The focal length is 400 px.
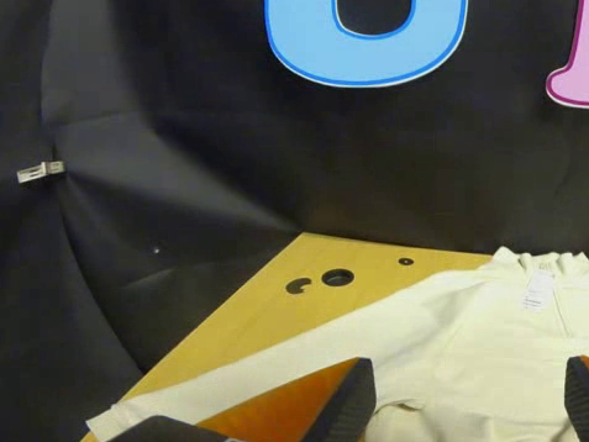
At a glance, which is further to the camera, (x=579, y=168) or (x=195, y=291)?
(x=195, y=291)

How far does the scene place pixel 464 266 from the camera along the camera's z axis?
0.620m

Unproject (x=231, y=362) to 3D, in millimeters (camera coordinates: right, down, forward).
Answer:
(-103, 212, 514)

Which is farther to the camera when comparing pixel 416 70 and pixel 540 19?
pixel 416 70

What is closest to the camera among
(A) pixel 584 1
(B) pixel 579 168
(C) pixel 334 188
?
(A) pixel 584 1

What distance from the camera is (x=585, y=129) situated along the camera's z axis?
1.303 feet

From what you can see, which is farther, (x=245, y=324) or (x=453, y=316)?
(x=245, y=324)

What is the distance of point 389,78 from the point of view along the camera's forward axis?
18.97 inches

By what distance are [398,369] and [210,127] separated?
0.540 m

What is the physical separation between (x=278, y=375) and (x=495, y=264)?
40.1 cm

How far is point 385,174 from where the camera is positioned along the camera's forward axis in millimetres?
609

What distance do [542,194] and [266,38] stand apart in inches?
19.74

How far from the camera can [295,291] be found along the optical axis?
64.9 cm

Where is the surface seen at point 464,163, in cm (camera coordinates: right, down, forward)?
(24.4, -9.5, 52.5)

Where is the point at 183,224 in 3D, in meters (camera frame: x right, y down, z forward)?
(-0.235, 0.011, 0.802)

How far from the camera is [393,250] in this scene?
715 mm

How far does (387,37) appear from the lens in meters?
0.454

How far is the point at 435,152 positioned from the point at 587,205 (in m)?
0.254

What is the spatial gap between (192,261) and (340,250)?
324 millimetres

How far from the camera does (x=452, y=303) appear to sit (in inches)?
21.02

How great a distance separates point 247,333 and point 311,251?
9.86 inches

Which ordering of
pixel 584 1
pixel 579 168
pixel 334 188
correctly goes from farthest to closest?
pixel 334 188 > pixel 579 168 > pixel 584 1

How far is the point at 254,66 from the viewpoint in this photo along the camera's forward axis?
0.583 m
